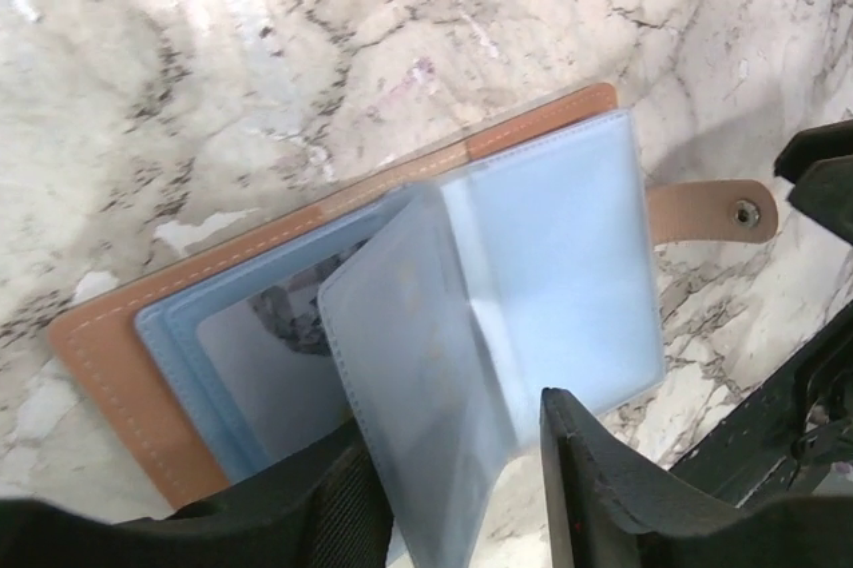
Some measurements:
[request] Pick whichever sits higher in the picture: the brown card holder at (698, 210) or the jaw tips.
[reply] The brown card holder at (698, 210) is higher in the picture.
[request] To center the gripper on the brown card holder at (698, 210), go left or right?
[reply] Right!
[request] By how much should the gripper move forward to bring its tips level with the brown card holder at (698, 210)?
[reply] About 0.076 m, forward only.
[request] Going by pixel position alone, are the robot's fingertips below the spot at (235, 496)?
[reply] No.
